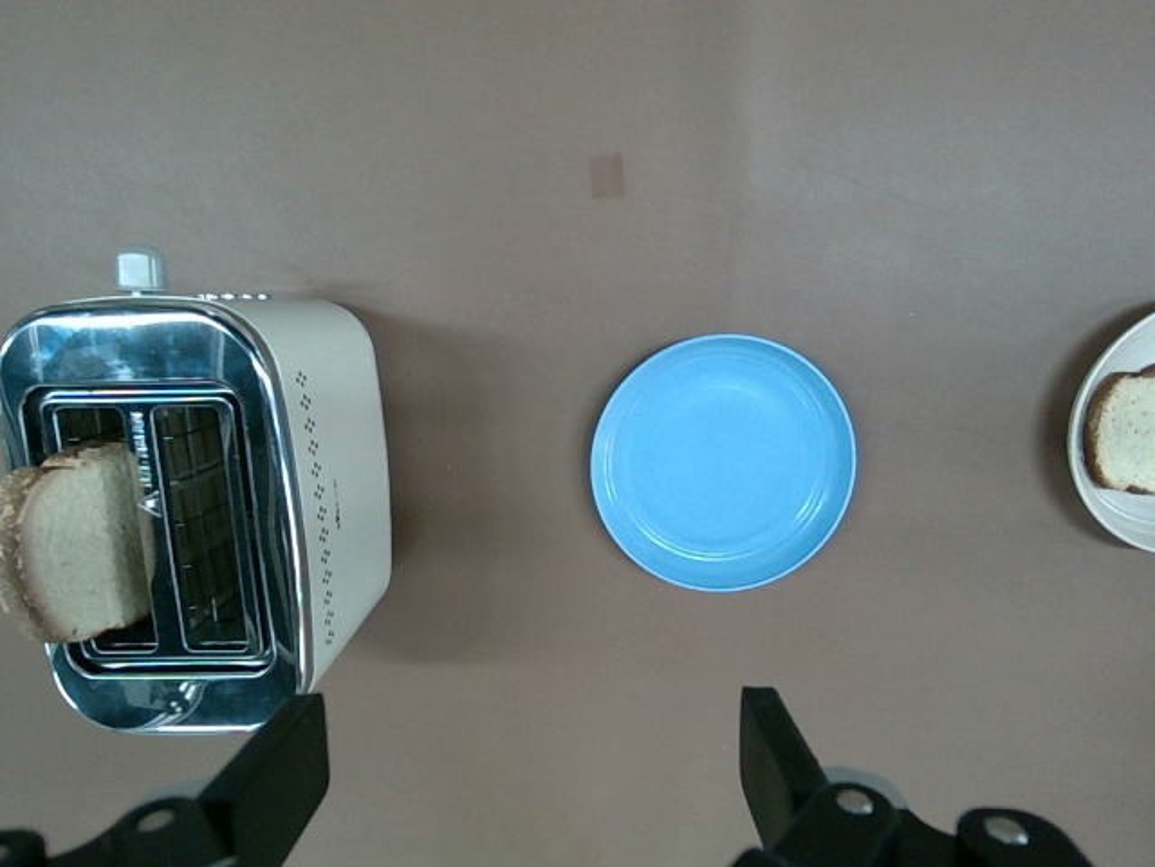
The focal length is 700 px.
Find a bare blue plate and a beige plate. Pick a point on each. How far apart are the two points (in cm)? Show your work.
Bare blue plate: at (722, 461), depth ≈ 54.0 cm
Beige plate: at (1096, 497), depth ≈ 53.0 cm
Difference in the image plane ≈ 28.6 cm
Depth difference = 54.0 − 53.0 = 1.0 cm
Distance = √(difference in the image plane² + depth difference²) = √(28.6² + 1.0²) = 28.6 cm
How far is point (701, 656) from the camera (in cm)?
57.9
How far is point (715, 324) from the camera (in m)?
0.526
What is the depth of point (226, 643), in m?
0.394
